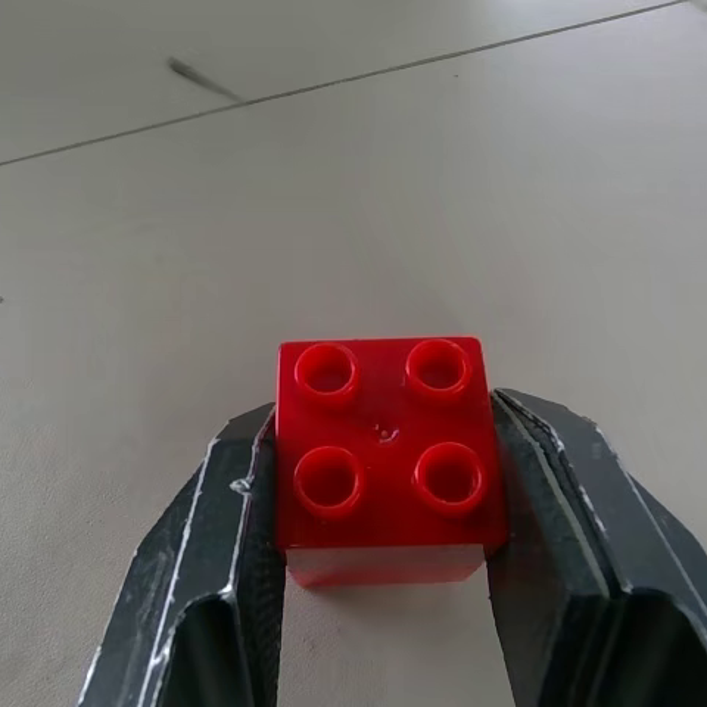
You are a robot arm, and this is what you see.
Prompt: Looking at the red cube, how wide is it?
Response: about 3.0cm

